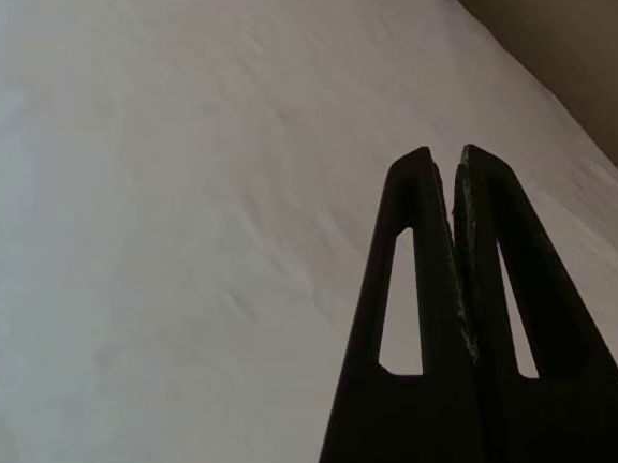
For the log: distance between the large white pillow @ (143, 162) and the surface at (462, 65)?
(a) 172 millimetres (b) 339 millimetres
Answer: a
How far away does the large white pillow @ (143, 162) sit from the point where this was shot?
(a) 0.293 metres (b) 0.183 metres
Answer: a
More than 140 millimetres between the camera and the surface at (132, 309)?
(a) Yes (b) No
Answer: a
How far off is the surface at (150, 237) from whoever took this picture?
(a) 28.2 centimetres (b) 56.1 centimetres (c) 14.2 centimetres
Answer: a
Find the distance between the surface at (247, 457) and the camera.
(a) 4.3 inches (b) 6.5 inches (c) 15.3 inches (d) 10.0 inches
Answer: d
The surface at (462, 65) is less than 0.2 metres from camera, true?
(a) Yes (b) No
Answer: b
